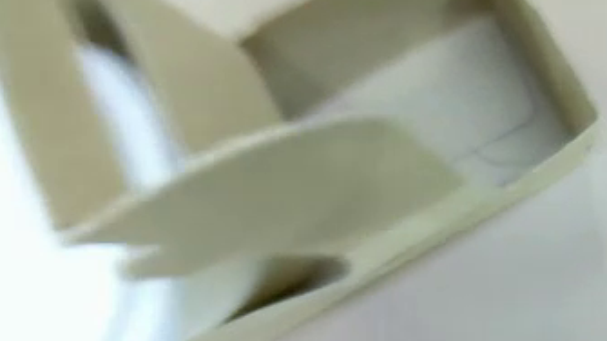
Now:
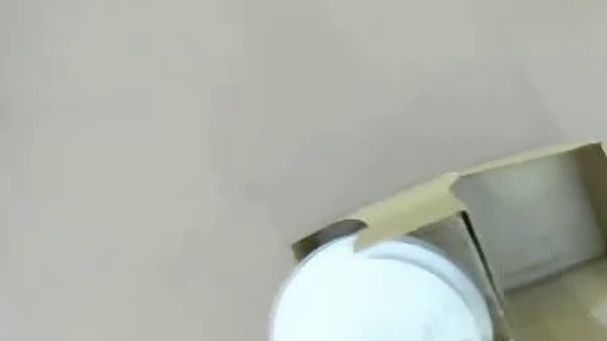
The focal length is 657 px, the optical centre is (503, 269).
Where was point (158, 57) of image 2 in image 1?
[570, 23]
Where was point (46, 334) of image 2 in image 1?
out of view
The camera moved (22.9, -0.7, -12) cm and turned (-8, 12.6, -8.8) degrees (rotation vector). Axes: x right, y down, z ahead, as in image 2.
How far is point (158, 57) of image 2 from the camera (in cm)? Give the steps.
Match in image 1: (570, 23)
Lens distortion: too large to triangulate
Depth ≈ 39.8 cm
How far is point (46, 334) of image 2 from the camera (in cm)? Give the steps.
Match in image 1: out of view, so can't triangulate
Depth ≈ 41.0 cm
